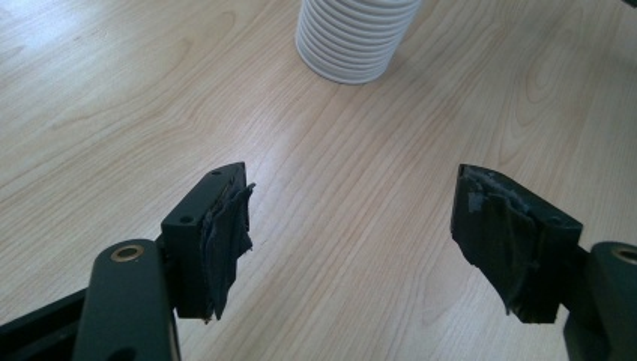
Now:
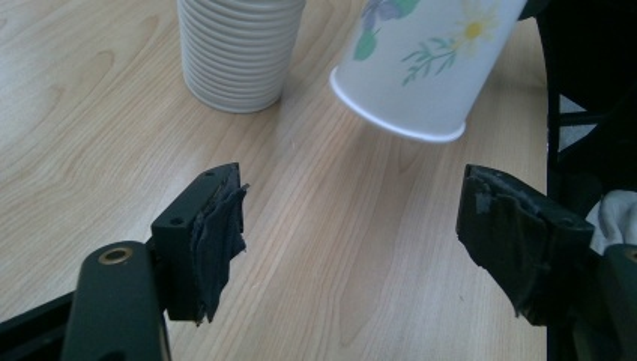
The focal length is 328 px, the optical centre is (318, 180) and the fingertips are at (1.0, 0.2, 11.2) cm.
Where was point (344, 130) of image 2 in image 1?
[446, 113]
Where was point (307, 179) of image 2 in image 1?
[404, 157]
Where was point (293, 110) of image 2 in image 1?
[396, 87]
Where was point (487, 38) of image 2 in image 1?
out of view
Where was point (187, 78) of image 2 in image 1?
[298, 45]
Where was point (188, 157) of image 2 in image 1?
[294, 118]
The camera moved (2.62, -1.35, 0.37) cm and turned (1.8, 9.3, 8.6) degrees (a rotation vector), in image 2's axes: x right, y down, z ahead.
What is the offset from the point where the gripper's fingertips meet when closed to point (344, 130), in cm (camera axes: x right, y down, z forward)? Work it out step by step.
Same point in image 1: (446, 113)
Lens distortion: small
With the camera's turn undone = (446, 113) rotated by (-1.8, -9.3, -8.6) degrees = (377, 113)
Disparity in x = 377 - 344 = 33 px
Pixels from centre = 377 - 318 = 59 px
Depth = (focal length * move right - pixels from centre * move ahead) / disparity = (328 * 2.62 - 59 * 0.37) / 33 = (859.36 - 21.83) / 33 = 837.53 / 33 = 25.4 cm
Right of the camera = (x - centre x) * depth / focal length = (344 - 318) * 25.4 / 328 = 2.0 cm
Down from the camera = (y - centre y) * depth / focal length = (130 - 180) * 25.4 / 328 = -3.9 cm
Offset = (right, down, depth) - fingertips = (2.0, -3.9, 25.4) - (1.0, 0.2, 11.2) = (1.0, -4.1, 14.2) cm
Between the fingers? no
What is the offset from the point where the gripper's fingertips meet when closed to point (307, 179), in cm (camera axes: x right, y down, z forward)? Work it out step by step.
Same point in image 1: (404, 157)
Lens distortion: small
With the camera's turn undone = (404, 157) rotated by (-1.8, -9.3, -8.6) degrees = (346, 160)
Disparity in x = 346 - 307 = 39 px
Pixels from centre = 346 - 318 = 28 px
Depth = (focal length * move right - pixels from centre * move ahead) / disparity = (328 * 2.62 - 28 * 0.37) / 39 = (859.36 - 10.36) / 39 = 849 / 39 = 21.8 cm
Right of the camera = (x - centre x) * depth / focal length = (307 - 318) * 21.8 / 328 = -0.7 cm
Down from the camera = (y - centre y) * depth / focal length = (179 - 180) * 21.8 / 328 = -0.1 cm
Offset = (right, down, depth) - fingertips = (-0.7, -0.1, 21.8) - (1.0, 0.2, 11.2) = (-1.7, -0.3, 10.6) cm
Between the fingers? no
